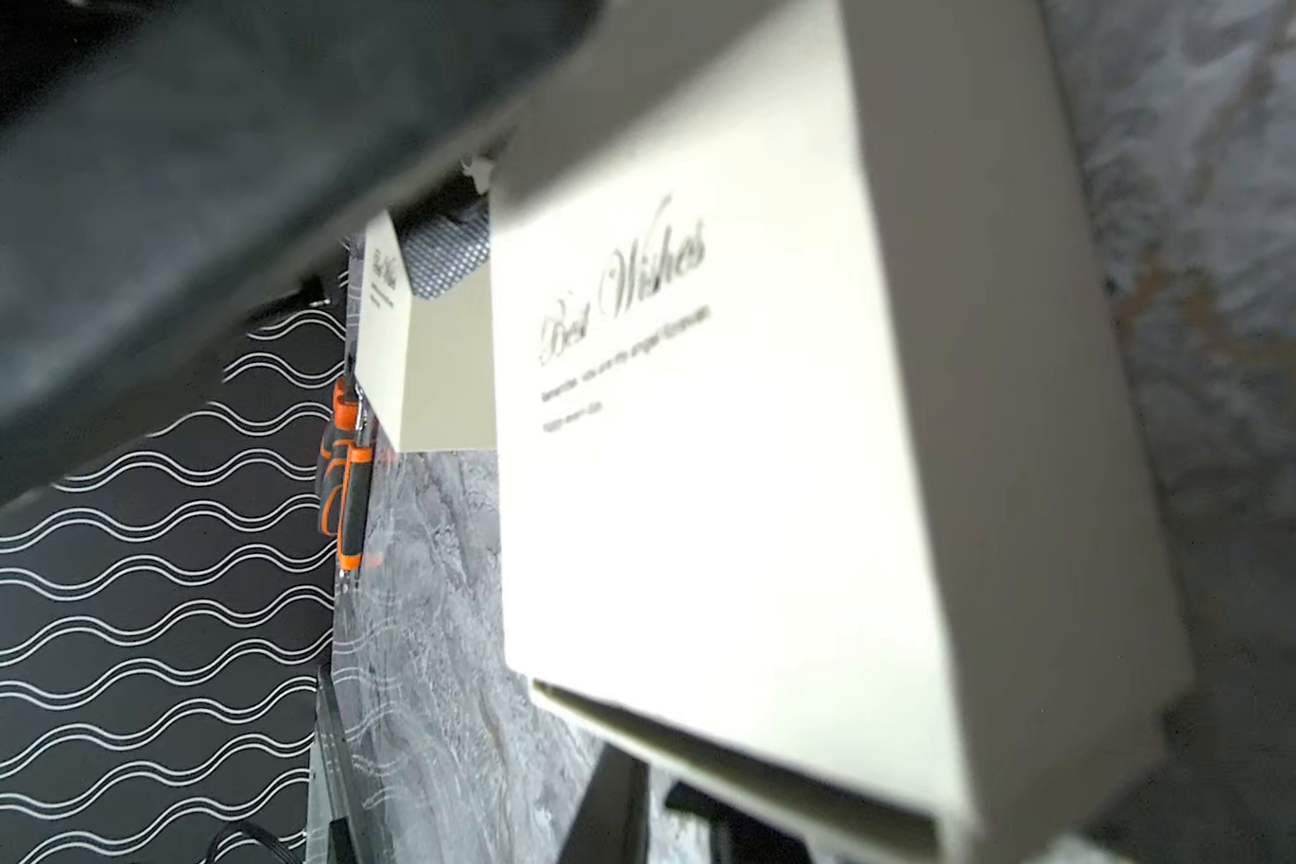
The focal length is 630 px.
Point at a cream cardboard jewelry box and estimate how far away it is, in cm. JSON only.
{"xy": [837, 559], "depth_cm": 4.7}
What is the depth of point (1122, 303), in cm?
6.2
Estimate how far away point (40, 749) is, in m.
0.51
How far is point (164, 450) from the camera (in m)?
0.55
